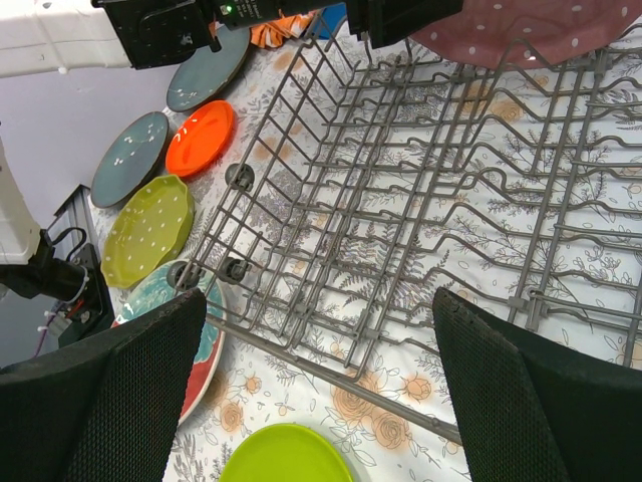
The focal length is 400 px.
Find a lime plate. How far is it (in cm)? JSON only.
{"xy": [284, 452], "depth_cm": 34.1}
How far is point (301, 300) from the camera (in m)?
0.41
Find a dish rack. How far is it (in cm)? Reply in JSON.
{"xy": [413, 168], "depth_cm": 40.6}
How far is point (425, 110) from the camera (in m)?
0.43
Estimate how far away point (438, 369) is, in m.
0.31
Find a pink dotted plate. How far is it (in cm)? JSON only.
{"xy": [565, 29], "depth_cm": 34.3}
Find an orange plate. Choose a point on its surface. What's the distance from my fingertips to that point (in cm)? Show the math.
Where the fingertips would meet: at (317, 296), depth ≈ 14.9 cm
Orange plate: at (202, 138), depth ≈ 66.4 cm
Forward = object depth - fingertip depth = 66.4 - 14.9 = 51.5 cm
Right of the fingertips ≈ -20.0 cm
Down from the fingertips ≈ -20.0 cm
Distance = √(forward² + right² + down²) = √(51.5² + (-20.0)² + (-20.0)²) = 58.8 cm
